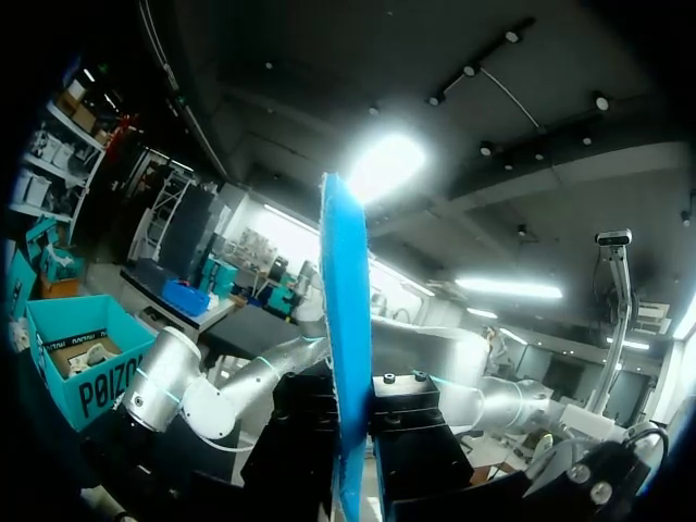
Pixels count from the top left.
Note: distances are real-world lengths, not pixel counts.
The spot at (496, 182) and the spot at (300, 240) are 3.84 metres apart.
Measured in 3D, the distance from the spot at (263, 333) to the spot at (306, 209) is 3.46 metres.
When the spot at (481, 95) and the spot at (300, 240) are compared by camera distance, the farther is the spot at (300, 240).
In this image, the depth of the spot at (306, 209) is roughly 4.68 metres.
